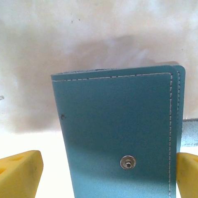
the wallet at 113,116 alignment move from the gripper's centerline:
Right: 0.003 meters / up: 0.028 meters
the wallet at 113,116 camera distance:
0.083 meters
